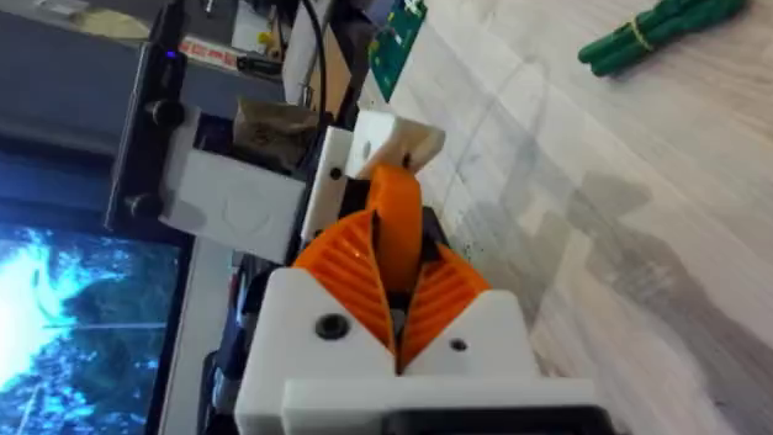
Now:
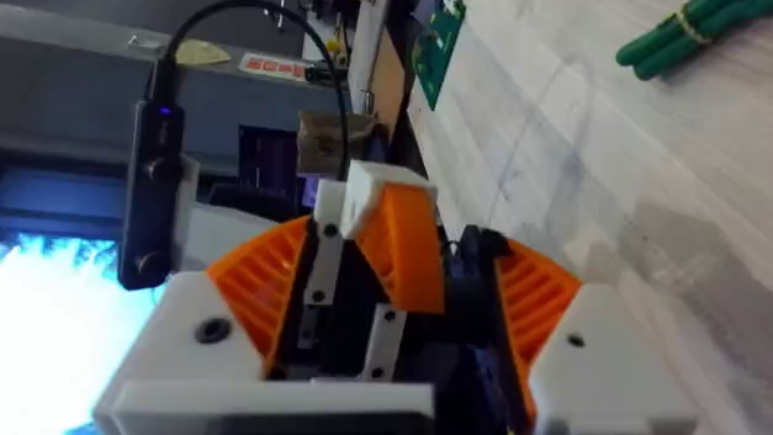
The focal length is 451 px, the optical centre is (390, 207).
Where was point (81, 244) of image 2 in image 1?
out of view
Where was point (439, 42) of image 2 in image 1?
[398, 38]
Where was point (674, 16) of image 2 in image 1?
[629, 24]
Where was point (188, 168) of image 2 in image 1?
[189, 112]
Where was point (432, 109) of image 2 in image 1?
[386, 101]
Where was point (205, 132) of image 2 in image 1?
[121, 111]
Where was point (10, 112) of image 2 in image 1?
out of view
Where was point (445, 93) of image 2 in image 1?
[402, 86]
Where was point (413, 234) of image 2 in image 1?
moved
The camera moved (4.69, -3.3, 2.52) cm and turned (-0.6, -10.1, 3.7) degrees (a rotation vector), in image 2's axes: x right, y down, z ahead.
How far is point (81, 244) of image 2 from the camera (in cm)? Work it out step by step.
Match in image 1: out of view, so can't triangulate
Depth by eye ≈ 287.3 cm
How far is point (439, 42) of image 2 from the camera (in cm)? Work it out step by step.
Match in image 1: (398, 38)
Lens distortion: small
With the camera's turn undone = (398, 38) rotated by (0.6, 10.1, -3.7) degrees = (467, 27)
Shift in x = 467 - 439 = 28 px
Pixels from centre = 467 - 390 = 77 px
Depth = (focal length * move right - pixels from centre * move ahead) / shift = (451 * 4.69 - 77 * 2.52) / 28 = (2115.19 - 194.04) / 28 = 1921.15 / 28 = 68.6 cm
